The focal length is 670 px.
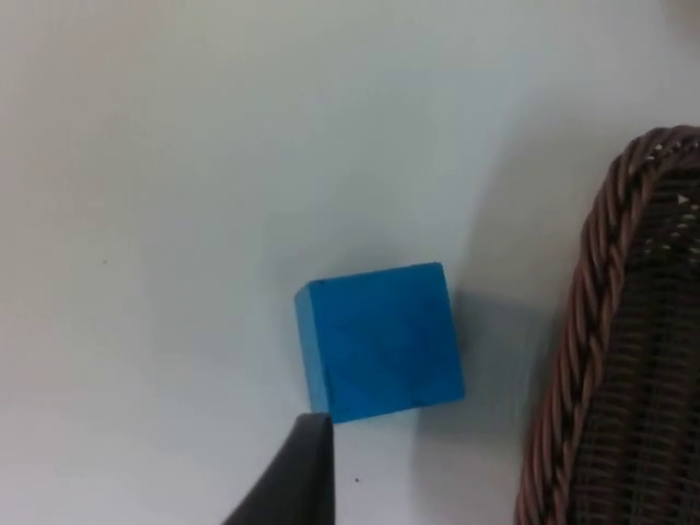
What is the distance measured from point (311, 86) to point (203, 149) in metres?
0.054

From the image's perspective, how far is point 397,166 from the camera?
0.957 feet

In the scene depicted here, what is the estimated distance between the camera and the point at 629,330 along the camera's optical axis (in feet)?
0.938

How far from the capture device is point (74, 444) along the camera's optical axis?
25.3 cm

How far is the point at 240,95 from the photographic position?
0.284m

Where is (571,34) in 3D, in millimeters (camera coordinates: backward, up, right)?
(-317, 113, 102)

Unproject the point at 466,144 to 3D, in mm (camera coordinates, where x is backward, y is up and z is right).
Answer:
(-299, 58, 50)

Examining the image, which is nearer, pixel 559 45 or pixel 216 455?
pixel 216 455

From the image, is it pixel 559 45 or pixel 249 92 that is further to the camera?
pixel 559 45

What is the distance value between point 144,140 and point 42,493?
140mm

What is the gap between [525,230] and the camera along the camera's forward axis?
298mm

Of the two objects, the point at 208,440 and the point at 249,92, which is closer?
the point at 208,440

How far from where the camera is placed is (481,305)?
290 millimetres

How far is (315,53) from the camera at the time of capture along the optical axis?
0.959 ft

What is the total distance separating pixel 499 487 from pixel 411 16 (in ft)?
0.682

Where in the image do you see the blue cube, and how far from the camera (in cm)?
(380, 342), 22.9 cm

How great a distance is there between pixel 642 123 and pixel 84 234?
0.252 meters

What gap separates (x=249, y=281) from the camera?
0.273 m
